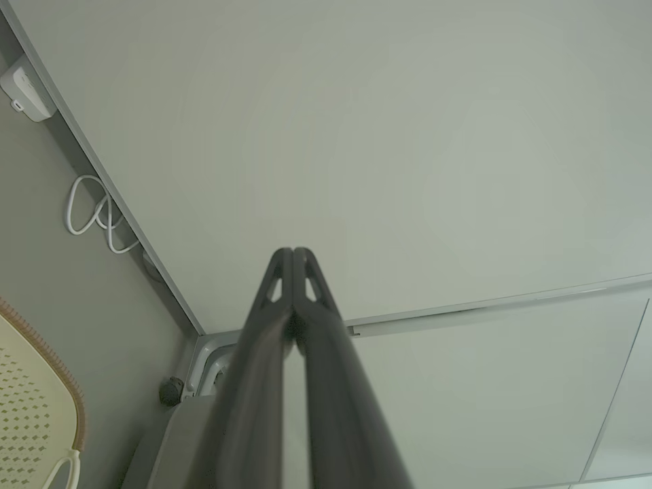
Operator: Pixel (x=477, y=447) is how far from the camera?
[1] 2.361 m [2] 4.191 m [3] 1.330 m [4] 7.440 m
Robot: 3
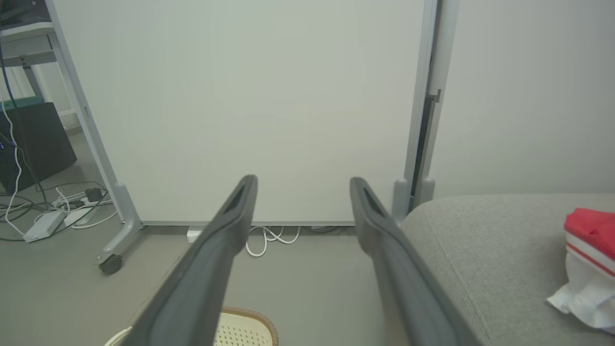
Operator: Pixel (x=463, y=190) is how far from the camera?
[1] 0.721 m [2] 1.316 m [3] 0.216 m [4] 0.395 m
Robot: 1
